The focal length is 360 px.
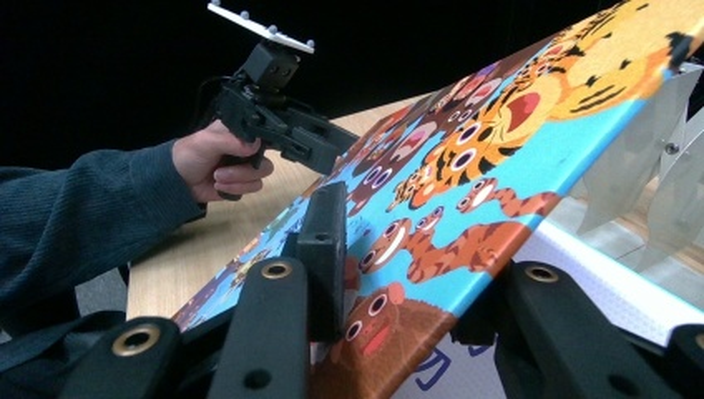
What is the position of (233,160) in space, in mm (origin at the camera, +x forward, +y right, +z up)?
(336, -110, 36)

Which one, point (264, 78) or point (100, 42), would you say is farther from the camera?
point (100, 42)

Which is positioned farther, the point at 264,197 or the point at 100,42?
the point at 100,42

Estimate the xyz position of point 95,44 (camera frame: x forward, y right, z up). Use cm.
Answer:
(66.4, -47.5, 28.7)

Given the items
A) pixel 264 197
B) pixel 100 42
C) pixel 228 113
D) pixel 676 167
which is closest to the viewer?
pixel 676 167

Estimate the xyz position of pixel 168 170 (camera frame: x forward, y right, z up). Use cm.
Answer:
(33.1, -16.8, 2.6)

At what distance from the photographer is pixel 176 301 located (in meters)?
0.331

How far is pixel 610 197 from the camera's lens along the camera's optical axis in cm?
30.7

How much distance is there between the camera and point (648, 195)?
1.252 ft

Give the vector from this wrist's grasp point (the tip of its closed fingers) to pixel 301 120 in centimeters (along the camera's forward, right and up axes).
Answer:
(23.4, -5.7, 8.2)

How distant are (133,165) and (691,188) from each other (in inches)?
17.02

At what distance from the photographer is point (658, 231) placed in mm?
255

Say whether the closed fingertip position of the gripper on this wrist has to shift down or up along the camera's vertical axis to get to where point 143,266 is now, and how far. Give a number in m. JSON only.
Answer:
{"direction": "down", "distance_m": 0.064}

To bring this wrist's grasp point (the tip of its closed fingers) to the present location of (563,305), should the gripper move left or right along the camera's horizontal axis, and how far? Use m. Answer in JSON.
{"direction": "right", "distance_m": 0.028}

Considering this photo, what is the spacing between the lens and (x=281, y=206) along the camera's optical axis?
1.421ft

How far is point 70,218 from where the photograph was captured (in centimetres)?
31.6

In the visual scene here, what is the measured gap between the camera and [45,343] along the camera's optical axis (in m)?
0.339

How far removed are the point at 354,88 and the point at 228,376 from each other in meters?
0.935

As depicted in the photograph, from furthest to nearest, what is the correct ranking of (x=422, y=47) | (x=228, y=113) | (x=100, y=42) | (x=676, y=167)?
1. (x=422, y=47)
2. (x=100, y=42)
3. (x=228, y=113)
4. (x=676, y=167)

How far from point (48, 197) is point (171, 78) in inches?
20.15

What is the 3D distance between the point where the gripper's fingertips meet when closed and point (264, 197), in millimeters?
361

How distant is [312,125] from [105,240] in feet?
0.733

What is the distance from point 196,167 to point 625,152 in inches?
14.08

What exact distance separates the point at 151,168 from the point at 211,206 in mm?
124

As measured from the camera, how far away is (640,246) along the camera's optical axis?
328 mm

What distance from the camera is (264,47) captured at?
0.299 meters

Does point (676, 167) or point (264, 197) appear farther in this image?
point (264, 197)
